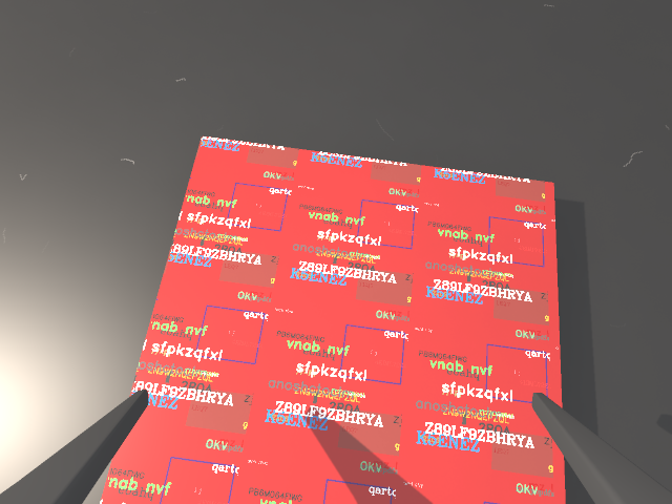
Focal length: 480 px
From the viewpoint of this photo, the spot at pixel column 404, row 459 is 6.8 in away.
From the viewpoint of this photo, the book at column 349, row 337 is 7.4 in away.
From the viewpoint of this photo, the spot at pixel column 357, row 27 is 10.8 in away.
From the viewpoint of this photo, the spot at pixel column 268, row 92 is 10.1 in away.
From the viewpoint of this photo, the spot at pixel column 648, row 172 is 9.7 in away.
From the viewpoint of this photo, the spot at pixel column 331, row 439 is 6.8 in away.
